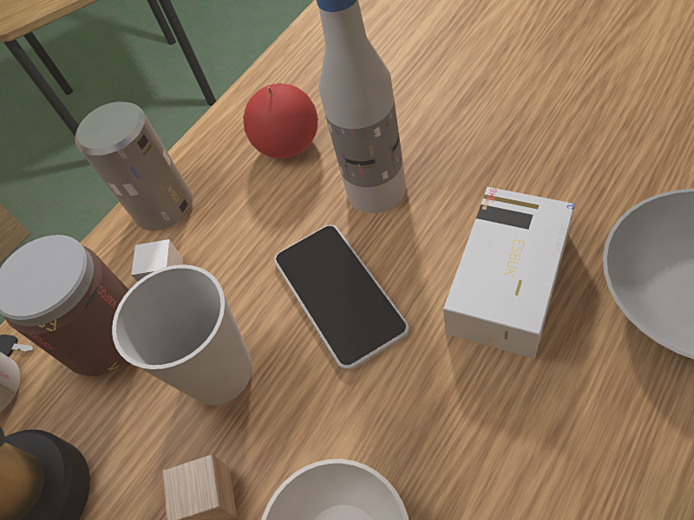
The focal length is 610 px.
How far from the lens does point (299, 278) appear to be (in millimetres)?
559

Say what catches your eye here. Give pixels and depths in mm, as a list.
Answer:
- can (134, 165): 551 mm
- box (508, 271): 484 mm
- jar (63, 302): 463 mm
- cube (199, 490): 437 mm

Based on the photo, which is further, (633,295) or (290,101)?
(290,101)

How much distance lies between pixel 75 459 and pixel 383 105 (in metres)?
0.374

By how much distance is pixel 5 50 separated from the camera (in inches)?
87.92

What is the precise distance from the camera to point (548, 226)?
0.501 meters

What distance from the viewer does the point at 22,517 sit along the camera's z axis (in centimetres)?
45.2

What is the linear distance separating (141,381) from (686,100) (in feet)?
1.922

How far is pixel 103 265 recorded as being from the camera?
506 millimetres

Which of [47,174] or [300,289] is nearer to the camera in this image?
[300,289]

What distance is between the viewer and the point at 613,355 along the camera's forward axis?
0.479m

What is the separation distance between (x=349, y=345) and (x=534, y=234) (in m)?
0.179

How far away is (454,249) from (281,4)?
179.5cm

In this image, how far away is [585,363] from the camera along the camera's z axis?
0.479m

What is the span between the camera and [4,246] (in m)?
1.650

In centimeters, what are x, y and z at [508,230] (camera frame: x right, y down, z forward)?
(13.4, -2.4, 50.5)

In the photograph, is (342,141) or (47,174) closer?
(342,141)

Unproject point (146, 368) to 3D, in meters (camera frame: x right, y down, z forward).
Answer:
(-0.138, 0.075, 0.421)
